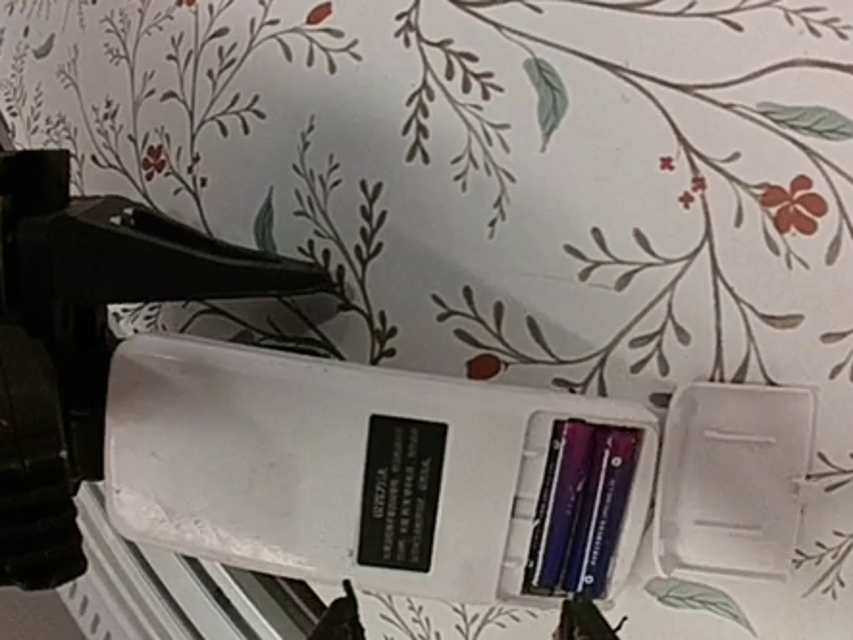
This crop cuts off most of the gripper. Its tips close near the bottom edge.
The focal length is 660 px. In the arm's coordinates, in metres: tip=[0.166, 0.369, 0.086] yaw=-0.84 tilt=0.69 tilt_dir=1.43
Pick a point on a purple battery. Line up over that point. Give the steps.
Purple battery: at (615, 453)
Going straight down, the gripper lands at: (573, 525)
Error right in the image ≈ 0.008 m
Error up in the image ≈ 0.017 m
Image right, in the arm's axes = (cos(yaw), sin(yaw)) = (cos(-0.84), sin(-0.84)) = (0.667, -0.745)
Image up, in the arm's axes = (-sin(yaw), cos(yaw)) = (0.745, 0.667)
Move = error right × image right + error up × image up = 0.008 × (0.667, -0.745) + 0.017 × (0.745, 0.667) = (0.018, 0.005) m
New position = tip + move = (0.166, 0.369) + (0.018, 0.005) = (0.184, 0.374) m
Length of the move = √(0.018² + 0.005²) = 0.019 m
Lined up before moving (within 0.02 m)? 0.019 < 0.02, so yes
